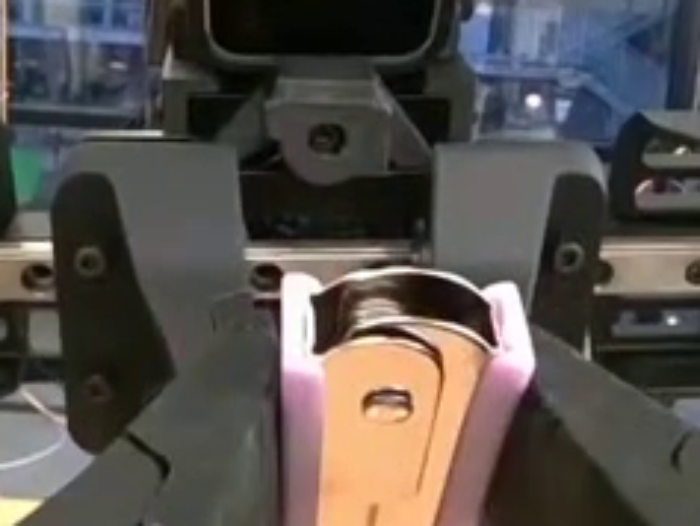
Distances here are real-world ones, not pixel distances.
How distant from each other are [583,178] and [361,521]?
8.0 centimetres

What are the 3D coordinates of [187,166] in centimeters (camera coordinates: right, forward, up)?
(-2.6, 14.8, 1.5)

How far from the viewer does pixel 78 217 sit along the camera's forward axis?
0.481 ft

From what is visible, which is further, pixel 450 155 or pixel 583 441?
pixel 450 155

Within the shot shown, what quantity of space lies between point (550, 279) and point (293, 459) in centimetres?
8.2

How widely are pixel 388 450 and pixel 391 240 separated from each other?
86mm

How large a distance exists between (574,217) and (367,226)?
3.8 centimetres

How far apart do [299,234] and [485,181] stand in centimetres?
3.7

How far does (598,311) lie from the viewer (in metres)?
0.193

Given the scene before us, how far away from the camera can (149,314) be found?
5.57 inches

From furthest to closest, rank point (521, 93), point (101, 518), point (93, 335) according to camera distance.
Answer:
point (521, 93) > point (93, 335) > point (101, 518)

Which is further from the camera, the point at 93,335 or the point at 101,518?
the point at 93,335

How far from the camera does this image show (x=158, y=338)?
0.143 meters

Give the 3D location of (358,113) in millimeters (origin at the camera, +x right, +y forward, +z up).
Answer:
(1, 173, 27)

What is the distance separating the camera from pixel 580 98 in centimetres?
400.1

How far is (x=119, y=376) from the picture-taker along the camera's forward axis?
155 millimetres

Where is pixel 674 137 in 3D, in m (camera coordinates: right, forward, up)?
(0.058, 0.173, 0.023)

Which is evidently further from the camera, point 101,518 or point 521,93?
point 521,93

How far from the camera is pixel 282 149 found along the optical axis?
172 millimetres

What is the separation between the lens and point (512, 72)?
396.0cm

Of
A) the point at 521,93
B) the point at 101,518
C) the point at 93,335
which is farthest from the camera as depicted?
the point at 521,93

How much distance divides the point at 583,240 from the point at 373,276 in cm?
7.9

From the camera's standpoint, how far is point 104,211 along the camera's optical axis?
14.6cm
